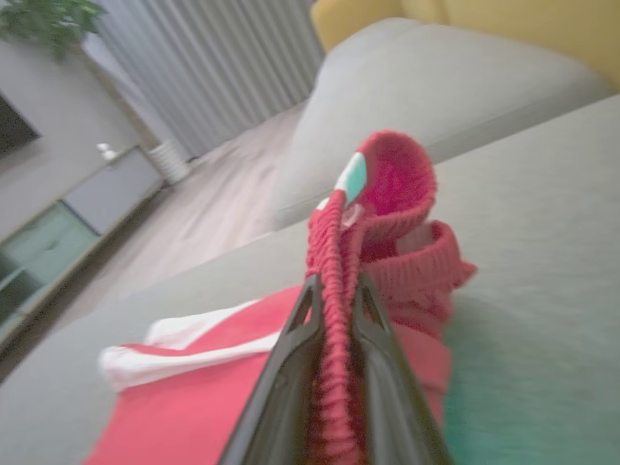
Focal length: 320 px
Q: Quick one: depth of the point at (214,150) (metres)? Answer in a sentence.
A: The point at (214,150) appears at a camera distance of 3.81 m.
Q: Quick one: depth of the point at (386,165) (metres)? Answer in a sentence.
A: The point at (386,165) appears at a camera distance of 0.14 m.
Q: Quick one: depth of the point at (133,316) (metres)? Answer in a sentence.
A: The point at (133,316) appears at a camera distance of 0.39 m.
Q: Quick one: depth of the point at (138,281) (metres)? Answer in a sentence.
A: The point at (138,281) appears at a camera distance of 1.66 m.
